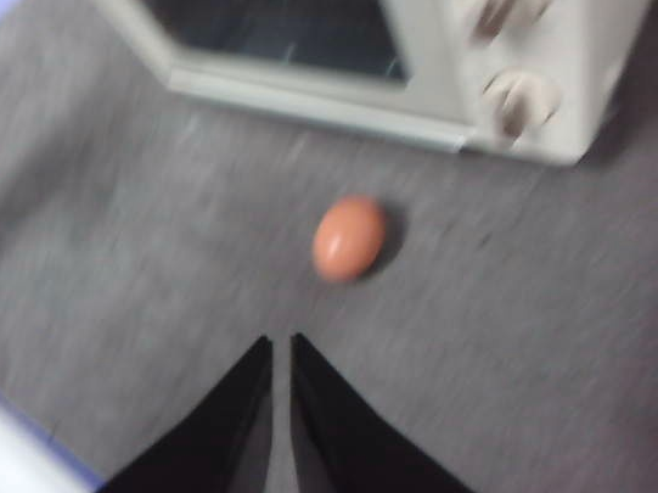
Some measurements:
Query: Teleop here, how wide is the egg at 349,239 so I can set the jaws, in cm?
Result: about 4.4 cm
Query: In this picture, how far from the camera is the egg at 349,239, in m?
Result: about 0.345 m
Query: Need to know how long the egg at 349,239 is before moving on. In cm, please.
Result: about 6.2 cm
